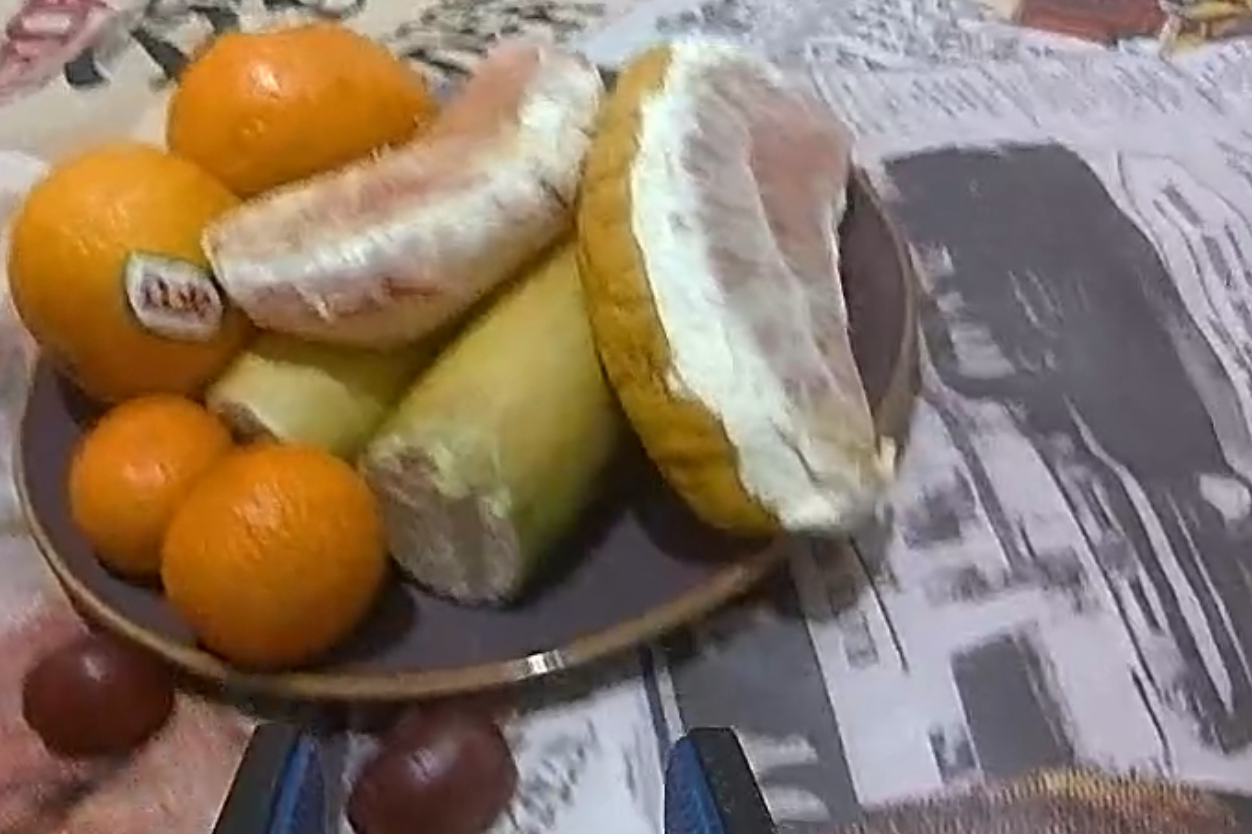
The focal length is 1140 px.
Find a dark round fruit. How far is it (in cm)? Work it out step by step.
Position in the image: (440, 776)
Edges: (381, 743), (484, 829)
Apparent span = sqrt((484 - 381)**2 + (829 - 743)**2) = 134 px
Physical span ~ 2.0 cm
Distance = focal length * physical span / apparent span = 1140 * 2.0 / 134 = 17.0 cm
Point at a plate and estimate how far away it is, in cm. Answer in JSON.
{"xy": [645, 567], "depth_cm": 18.9}
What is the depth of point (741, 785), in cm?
10.6
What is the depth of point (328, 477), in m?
0.181
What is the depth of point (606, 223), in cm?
18.7
